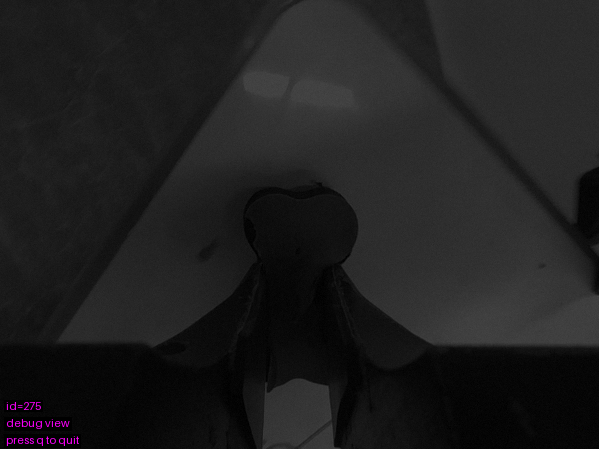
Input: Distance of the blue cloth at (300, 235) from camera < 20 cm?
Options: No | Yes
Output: Yes
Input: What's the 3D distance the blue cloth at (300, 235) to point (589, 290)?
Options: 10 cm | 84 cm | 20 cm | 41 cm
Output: 20 cm
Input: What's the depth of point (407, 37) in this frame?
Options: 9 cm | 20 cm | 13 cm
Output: 13 cm
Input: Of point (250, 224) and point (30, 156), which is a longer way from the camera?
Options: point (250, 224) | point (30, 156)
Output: point (30, 156)
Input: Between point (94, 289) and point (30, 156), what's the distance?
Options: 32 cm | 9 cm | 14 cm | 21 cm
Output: 14 cm
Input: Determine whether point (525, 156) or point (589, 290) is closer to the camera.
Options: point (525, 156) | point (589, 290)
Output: point (589, 290)
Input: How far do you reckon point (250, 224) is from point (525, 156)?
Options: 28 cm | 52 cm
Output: 52 cm
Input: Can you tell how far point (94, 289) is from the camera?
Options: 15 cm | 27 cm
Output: 15 cm
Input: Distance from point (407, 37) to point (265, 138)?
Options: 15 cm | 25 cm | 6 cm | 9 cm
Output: 6 cm
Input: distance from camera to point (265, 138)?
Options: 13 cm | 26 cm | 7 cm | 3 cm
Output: 13 cm
